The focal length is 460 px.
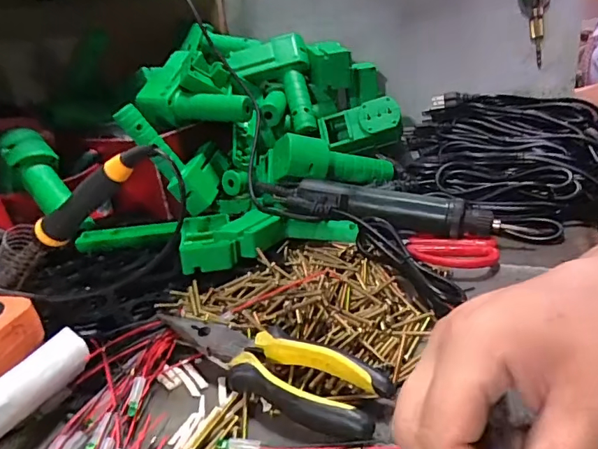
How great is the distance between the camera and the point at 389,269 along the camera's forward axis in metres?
0.425

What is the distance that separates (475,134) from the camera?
2.017 ft

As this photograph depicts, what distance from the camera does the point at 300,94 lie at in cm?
66.1

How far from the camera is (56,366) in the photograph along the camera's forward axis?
30.7 centimetres

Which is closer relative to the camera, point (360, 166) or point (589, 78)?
point (360, 166)

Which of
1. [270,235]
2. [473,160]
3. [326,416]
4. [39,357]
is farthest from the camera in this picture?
[473,160]

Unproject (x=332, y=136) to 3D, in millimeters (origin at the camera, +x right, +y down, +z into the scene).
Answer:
(51, -134, 700)

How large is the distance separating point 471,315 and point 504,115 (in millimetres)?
536

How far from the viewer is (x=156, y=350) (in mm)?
345

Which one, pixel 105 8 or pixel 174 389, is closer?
pixel 174 389

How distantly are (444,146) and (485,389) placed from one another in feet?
1.695

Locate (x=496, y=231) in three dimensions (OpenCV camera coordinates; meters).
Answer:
(0.203, 0.007, 0.462)

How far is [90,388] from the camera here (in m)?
0.333

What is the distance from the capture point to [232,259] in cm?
43.9

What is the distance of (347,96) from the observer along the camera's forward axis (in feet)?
2.256

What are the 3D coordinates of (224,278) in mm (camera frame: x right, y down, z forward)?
(-69, 51, 442)

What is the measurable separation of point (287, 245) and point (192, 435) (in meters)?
0.255

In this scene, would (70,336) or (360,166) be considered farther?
(360,166)

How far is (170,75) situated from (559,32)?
0.553 meters

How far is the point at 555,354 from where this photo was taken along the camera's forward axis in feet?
0.520

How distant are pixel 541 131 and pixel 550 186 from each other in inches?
4.69

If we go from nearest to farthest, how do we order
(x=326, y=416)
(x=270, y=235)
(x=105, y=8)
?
(x=326, y=416), (x=270, y=235), (x=105, y=8)

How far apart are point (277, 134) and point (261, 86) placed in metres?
0.103
